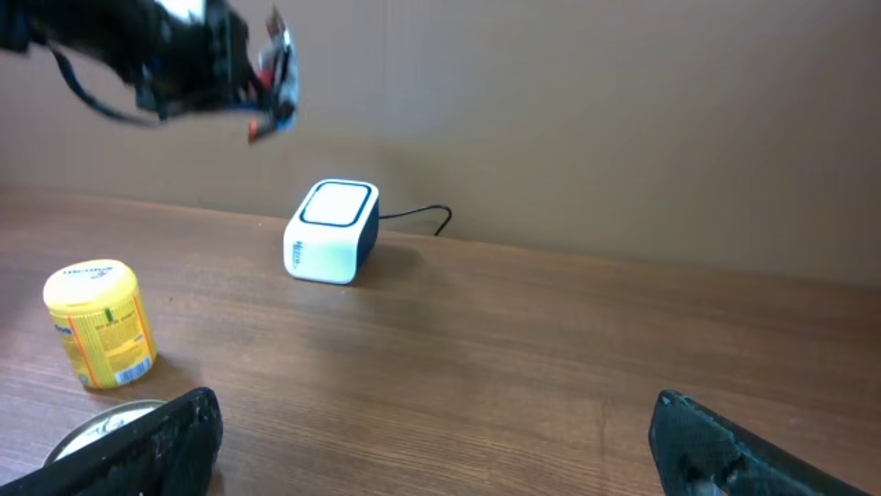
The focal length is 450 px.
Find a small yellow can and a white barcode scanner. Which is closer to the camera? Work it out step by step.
Small yellow can: pixel (90, 291), depth: about 32.6 cm
White barcode scanner: pixel (332, 232), depth: about 50.6 cm
Depths: 32.6 < 50.6
Closer to the camera: small yellow can
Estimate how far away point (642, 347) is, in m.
0.433
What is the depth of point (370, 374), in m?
0.385
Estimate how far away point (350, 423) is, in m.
0.333
